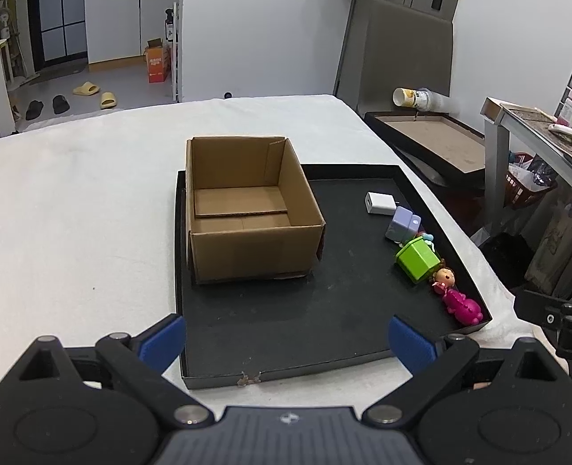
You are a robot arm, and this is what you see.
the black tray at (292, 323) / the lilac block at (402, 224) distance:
0.23 m
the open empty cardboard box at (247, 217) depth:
0.50 m
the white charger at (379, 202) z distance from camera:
0.55 m
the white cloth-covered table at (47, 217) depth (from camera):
0.47 m
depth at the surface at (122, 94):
1.92 m
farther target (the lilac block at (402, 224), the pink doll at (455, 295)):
the lilac block
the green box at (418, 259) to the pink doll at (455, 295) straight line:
0.08 m
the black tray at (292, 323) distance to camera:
0.39 m
